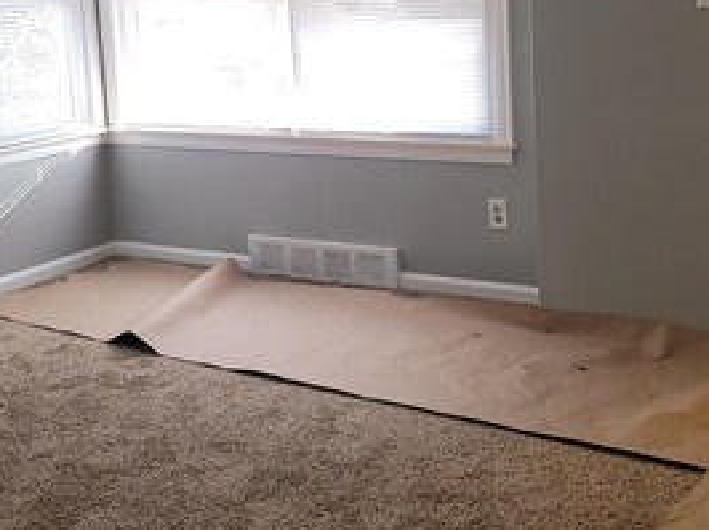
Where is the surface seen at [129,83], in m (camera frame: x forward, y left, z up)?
(5.22, 1.02, 0.83)

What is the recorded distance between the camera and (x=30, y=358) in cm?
419

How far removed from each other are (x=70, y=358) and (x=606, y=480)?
2.04m

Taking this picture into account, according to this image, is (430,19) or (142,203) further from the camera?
(142,203)

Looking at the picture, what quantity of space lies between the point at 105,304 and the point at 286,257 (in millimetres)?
765

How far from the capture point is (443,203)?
14.8ft

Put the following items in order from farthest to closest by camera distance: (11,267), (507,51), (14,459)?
(11,267), (507,51), (14,459)

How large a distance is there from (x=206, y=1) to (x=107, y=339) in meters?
1.54

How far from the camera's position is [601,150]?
3818mm

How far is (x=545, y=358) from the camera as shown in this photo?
150 inches

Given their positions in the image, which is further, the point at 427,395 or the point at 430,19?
the point at 430,19

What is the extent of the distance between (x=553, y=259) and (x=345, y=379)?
2.83ft

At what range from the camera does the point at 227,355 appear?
4071mm

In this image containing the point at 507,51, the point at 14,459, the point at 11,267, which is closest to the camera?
the point at 14,459

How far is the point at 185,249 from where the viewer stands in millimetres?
5278

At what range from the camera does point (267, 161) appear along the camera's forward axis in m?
4.92

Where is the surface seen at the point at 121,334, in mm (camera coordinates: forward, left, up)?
(4300, 846, -241)

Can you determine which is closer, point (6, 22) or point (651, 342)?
point (651, 342)

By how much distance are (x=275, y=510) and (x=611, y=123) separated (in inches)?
67.4

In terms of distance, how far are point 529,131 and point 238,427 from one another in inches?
61.7

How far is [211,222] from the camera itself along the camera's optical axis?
203 inches

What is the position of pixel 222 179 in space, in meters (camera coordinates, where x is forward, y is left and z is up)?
(5.08, 0.58, 0.38)

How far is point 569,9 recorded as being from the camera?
376 centimetres
